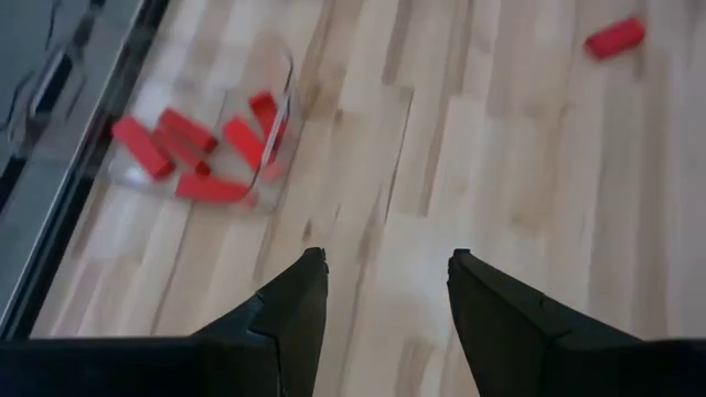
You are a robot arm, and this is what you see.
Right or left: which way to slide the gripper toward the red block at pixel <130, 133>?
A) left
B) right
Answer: A)
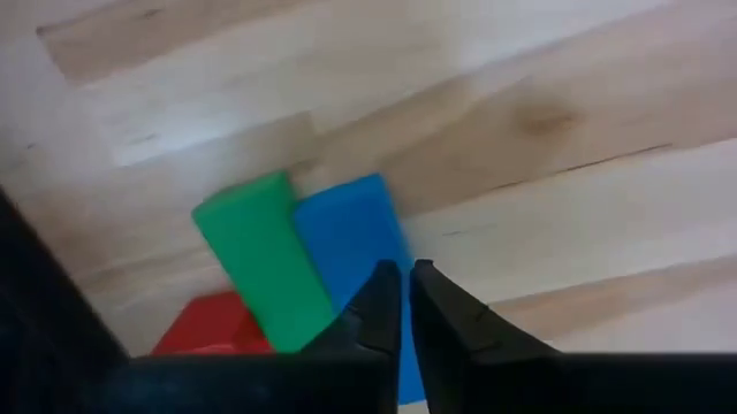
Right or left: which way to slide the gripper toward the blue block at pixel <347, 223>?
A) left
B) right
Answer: A)
